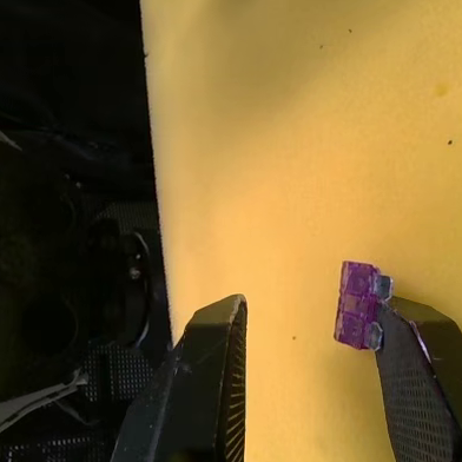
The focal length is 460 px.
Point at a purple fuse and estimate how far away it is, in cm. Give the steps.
Position in the image: (365, 285)
Edges: (359, 348), (368, 265)
Size in pixels = √((368 - 359)² + (348 - 265)²) = 83 px
Physical size ≈ 1.8 cm
Depth = focal length · physical size / size in pixels = 460 · 1.8 / 83 = 10.0 cm
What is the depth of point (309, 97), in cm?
13.1
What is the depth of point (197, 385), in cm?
6.7
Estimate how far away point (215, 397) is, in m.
0.065
